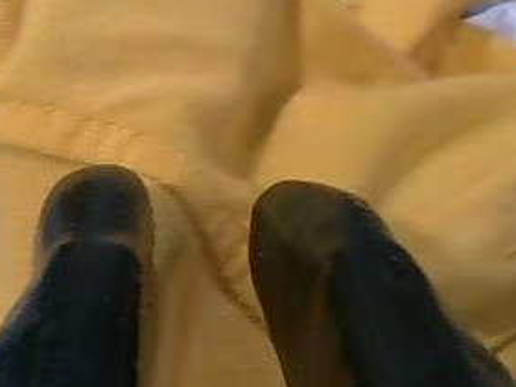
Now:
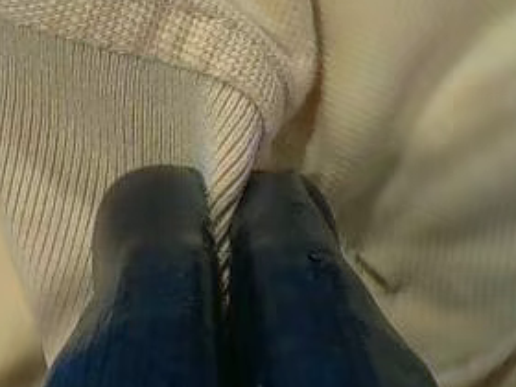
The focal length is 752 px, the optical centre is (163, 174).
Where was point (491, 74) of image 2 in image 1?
hidden
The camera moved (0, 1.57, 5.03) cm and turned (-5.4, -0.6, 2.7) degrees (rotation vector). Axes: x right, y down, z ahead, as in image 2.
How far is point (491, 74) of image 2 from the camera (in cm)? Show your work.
In image 1: hidden, so can't triangulate
Depth by eye ≈ 9.7 cm
